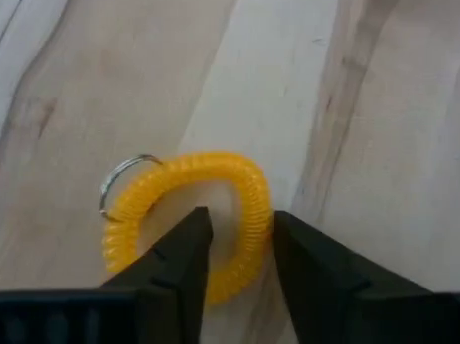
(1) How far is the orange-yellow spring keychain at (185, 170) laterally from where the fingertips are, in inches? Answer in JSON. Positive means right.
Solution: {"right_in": -0.7}
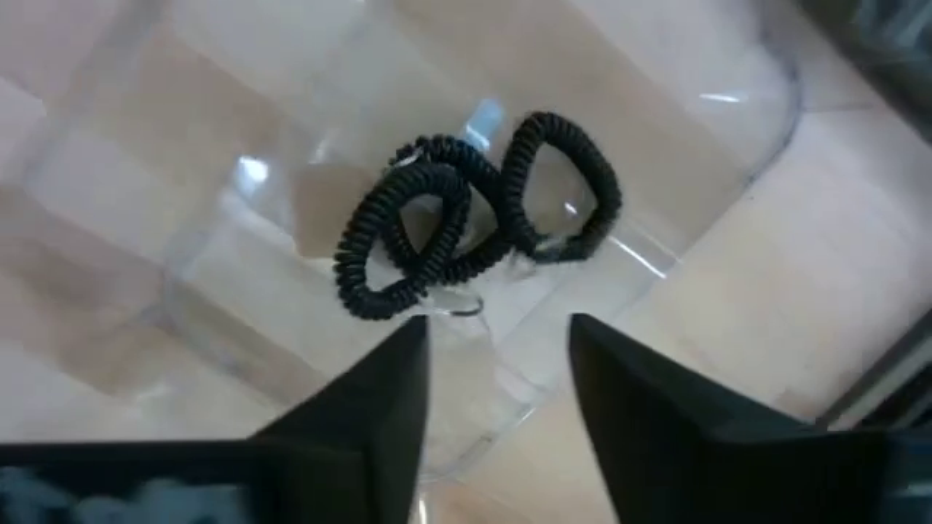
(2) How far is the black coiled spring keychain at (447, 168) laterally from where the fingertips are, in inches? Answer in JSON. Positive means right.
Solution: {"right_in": -0.6}
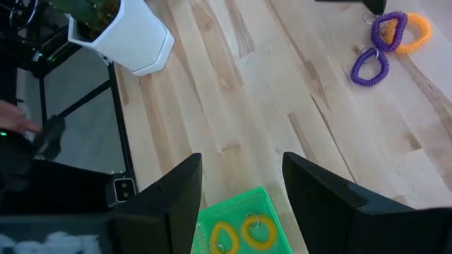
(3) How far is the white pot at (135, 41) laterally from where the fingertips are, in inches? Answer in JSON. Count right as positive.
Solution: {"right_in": -6.6}
